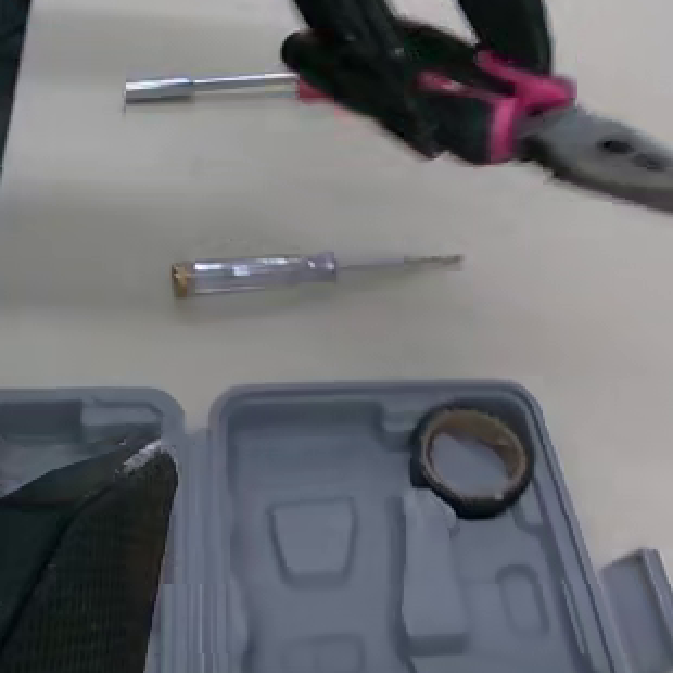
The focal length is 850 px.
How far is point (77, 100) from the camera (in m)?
0.412
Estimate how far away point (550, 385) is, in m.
0.346
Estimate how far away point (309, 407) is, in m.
0.300
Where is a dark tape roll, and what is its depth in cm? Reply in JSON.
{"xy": [463, 422], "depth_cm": 30.9}
